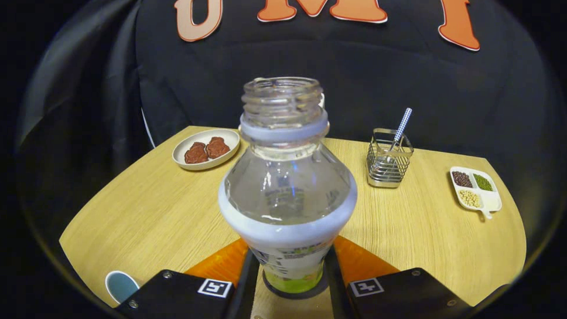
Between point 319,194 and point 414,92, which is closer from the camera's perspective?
point 319,194

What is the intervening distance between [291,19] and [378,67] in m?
0.268

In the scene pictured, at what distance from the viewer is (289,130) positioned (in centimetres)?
6.5

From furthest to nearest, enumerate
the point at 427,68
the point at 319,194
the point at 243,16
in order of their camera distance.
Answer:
the point at 243,16 > the point at 427,68 > the point at 319,194

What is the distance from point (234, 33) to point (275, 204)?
2.045 feet

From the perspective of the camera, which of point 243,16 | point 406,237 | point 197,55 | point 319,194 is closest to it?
point 319,194

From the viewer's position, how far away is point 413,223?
0.245 meters

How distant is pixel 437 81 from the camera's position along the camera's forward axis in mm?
320

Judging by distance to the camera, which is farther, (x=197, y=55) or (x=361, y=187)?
(x=197, y=55)

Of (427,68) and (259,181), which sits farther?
(427,68)

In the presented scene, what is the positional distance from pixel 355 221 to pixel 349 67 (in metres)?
0.402

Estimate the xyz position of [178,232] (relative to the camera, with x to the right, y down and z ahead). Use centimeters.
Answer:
(-18.5, 14.7, 27.9)

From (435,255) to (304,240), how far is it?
269mm

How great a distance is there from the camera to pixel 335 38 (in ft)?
1.220

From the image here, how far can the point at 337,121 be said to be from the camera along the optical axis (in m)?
0.514

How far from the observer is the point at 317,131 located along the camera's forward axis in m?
0.068

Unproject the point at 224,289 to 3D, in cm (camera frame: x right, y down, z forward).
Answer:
(-2.8, 6.9, 6.6)

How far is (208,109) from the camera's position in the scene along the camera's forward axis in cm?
69.8

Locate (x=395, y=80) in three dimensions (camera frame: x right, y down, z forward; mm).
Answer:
(271, -224, 375)

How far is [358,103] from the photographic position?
45.6cm

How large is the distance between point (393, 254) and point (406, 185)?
0.594ft

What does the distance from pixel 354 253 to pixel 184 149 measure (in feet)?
1.740

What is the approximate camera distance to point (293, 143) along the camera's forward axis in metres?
0.068
